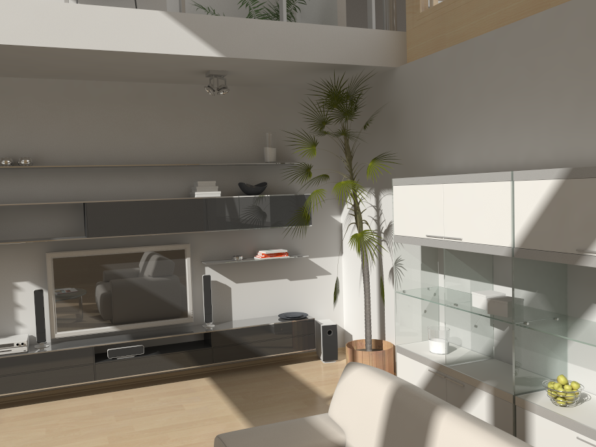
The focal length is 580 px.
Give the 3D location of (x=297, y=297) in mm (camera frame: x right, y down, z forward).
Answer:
(-7, 744, 5805)

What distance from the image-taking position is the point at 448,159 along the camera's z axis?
4.32 metres

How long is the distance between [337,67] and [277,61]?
1.87ft

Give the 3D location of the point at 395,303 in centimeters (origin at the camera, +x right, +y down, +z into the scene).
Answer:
(73, 60, 435)

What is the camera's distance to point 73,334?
489cm

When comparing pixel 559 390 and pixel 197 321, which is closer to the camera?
pixel 559 390

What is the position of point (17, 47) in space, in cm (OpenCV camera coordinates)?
(-186, -117, 379)

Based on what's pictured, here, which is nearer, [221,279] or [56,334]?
[56,334]

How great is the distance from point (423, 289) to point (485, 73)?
1.61 meters

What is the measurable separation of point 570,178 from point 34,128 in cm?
409

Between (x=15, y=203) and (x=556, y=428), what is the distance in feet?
14.0

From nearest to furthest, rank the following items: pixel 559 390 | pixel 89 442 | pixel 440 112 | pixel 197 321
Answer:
pixel 559 390, pixel 89 442, pixel 440 112, pixel 197 321

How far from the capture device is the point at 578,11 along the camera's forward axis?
322cm

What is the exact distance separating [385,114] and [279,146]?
1.13 m

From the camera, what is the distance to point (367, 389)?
2.56 m

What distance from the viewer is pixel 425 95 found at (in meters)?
4.54

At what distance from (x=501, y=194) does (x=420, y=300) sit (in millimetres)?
1404

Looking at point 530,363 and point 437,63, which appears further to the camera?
point 437,63

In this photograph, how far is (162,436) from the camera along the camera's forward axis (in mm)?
4021

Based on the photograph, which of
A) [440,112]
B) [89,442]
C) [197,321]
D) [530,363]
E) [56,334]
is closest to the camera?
[530,363]

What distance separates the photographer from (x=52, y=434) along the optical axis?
13.4ft

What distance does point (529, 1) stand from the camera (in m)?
3.66

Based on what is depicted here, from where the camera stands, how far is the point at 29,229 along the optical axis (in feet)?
15.8
